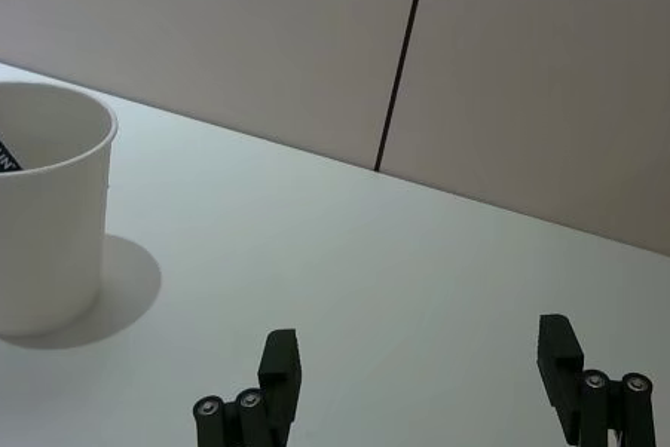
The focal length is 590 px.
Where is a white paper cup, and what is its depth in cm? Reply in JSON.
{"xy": [20, 235], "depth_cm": 26.0}
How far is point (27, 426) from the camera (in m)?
0.276
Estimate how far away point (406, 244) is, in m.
0.448
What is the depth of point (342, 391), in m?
0.331
